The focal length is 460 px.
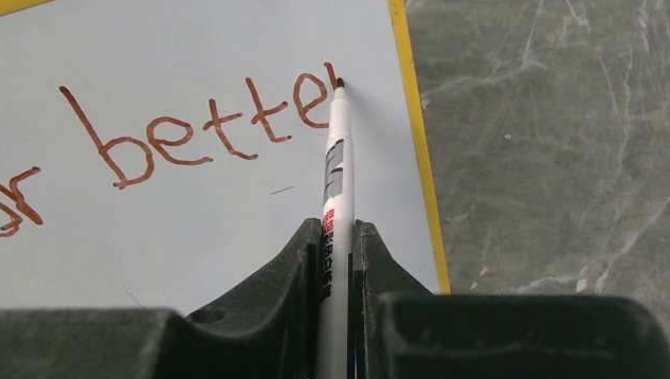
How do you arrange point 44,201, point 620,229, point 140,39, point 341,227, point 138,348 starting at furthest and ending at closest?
point 620,229 → point 44,201 → point 140,39 → point 341,227 → point 138,348

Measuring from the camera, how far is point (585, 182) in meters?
0.373

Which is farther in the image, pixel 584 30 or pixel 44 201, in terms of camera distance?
pixel 584 30

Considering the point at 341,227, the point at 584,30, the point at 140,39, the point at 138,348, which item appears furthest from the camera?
the point at 584,30

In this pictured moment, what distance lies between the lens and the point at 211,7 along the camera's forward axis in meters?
0.161

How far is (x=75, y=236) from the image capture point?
202mm

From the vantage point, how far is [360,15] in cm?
17.3

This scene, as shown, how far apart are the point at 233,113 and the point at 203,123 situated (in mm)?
12

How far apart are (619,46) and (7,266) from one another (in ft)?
1.569

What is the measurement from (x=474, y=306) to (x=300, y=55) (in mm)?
157

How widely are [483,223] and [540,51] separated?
172 millimetres

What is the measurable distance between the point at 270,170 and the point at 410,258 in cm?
9.9

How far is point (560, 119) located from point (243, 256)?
304mm

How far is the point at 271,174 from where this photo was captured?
0.676ft

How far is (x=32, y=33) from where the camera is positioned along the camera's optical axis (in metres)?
0.154

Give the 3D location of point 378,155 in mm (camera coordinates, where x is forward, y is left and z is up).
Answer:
(212, -20, 16)

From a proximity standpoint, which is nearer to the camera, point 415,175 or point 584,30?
point 415,175

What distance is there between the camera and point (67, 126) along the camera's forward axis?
174mm

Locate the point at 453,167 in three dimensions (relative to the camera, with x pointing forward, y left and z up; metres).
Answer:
(0.378, -0.099, 0.018)

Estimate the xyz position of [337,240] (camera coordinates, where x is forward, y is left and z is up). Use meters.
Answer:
(0.130, -0.001, -0.014)

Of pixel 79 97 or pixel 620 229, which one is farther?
pixel 620 229

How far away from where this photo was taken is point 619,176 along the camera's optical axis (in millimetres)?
374

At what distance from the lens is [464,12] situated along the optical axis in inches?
16.37
